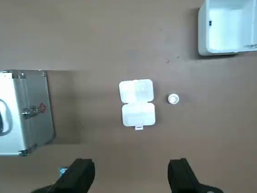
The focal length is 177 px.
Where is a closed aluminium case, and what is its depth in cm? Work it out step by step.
Location: (19, 112)
Edges: (25, 70), (25, 155)
Size in the image = 155 - 70 = 85 px
Actual size: about 24.7 cm
Distance = focal length * actual size / size in the image = 177 * 24.7 / 85 = 51.4 cm
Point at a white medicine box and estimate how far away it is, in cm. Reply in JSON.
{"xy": [136, 103], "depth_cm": 59.6}
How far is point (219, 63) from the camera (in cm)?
56.4
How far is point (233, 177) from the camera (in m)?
0.634
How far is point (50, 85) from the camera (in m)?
0.620
